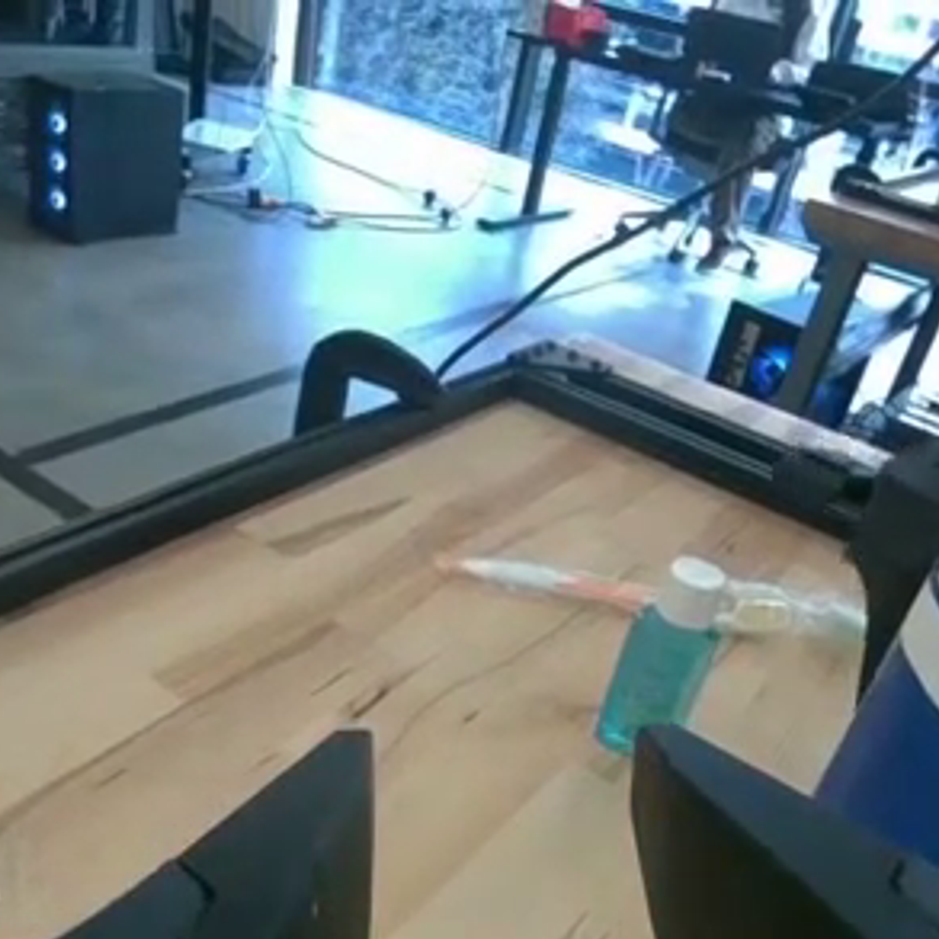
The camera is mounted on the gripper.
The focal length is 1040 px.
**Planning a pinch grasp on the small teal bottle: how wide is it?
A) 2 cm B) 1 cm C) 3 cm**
C)

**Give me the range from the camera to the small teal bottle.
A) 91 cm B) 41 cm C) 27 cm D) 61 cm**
B)

